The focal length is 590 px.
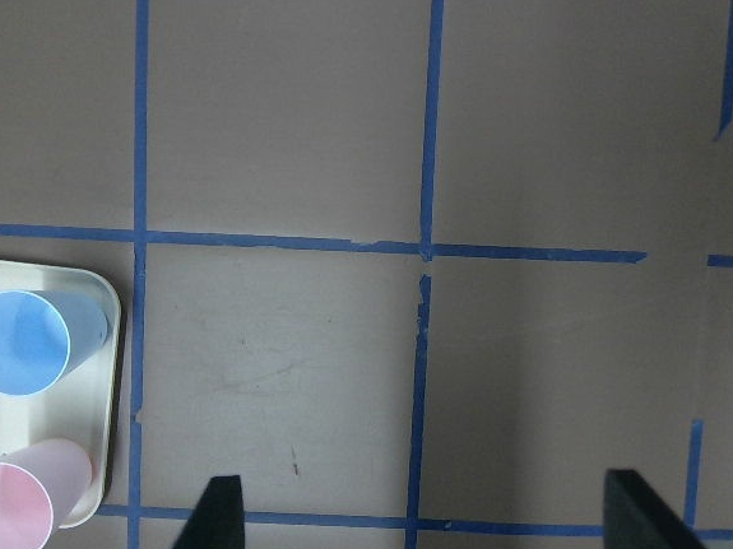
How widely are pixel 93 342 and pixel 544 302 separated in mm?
368

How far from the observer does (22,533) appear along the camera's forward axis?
458 millimetres

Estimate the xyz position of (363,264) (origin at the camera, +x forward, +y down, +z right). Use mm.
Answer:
(498, -9, -2)

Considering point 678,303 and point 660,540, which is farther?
point 678,303

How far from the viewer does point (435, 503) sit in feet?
1.69

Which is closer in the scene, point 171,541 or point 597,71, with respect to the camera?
point 597,71

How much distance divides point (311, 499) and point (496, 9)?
1.449 feet

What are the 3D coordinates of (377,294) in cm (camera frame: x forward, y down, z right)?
(50.0, 1.7, 1.0)

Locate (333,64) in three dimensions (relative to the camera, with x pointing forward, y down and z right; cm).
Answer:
(48.5, -17.2, -2.7)

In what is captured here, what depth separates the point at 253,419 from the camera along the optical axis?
1.675 feet

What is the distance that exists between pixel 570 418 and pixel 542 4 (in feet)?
1.14

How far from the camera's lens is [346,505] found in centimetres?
51.6

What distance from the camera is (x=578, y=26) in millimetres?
480

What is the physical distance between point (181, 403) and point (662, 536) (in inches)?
17.90

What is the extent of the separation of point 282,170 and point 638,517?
0.41m

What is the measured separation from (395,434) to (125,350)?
0.24m

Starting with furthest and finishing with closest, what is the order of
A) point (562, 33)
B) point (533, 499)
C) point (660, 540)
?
point (533, 499) > point (562, 33) > point (660, 540)

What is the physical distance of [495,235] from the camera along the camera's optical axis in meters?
0.49

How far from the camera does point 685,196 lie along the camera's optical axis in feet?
1.61

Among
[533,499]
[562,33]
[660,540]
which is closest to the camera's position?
[660,540]

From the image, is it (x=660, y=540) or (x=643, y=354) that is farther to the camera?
(x=643, y=354)

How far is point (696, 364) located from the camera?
502mm

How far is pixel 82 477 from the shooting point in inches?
19.21
